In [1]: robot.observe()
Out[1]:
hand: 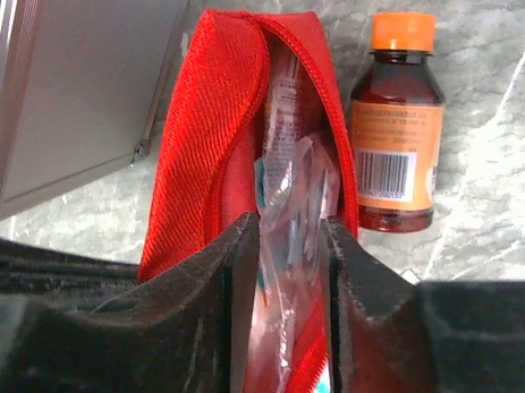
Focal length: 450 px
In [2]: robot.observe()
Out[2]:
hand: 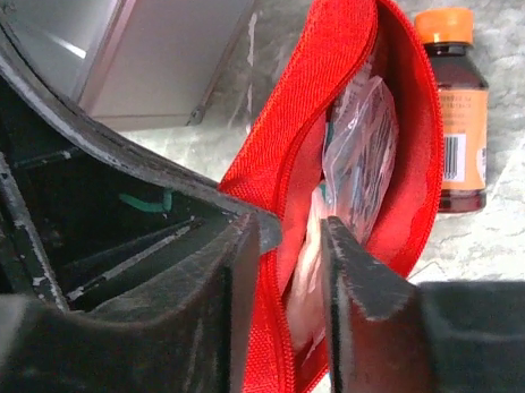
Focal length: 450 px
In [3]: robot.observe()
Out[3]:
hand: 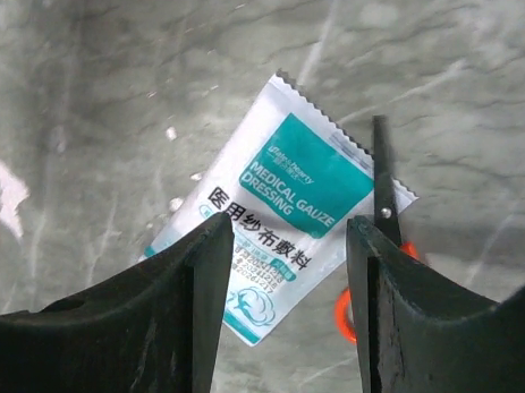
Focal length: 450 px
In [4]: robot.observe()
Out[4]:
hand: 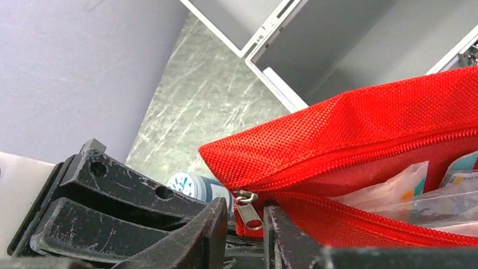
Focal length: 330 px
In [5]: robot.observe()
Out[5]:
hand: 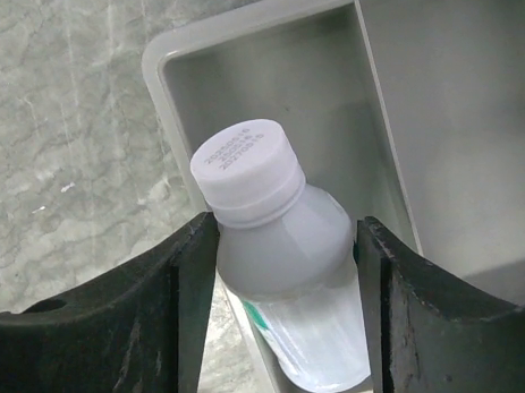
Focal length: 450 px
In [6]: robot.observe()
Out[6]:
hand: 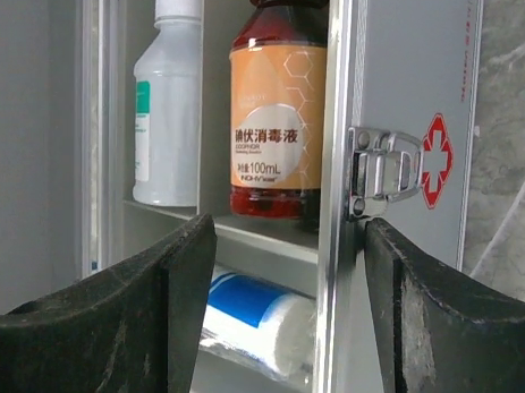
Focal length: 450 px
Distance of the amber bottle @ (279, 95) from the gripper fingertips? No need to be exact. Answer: 42 millimeters
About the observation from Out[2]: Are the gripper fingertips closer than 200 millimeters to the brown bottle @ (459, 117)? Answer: Yes
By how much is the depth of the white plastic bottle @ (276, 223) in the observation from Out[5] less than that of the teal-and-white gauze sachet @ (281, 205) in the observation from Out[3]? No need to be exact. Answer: 22 millimeters
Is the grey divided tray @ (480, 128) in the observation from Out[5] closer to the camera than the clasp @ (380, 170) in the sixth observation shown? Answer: No
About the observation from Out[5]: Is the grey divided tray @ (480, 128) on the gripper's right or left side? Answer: Right
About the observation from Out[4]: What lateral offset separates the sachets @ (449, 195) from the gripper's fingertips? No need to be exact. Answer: Right: 98 millimeters
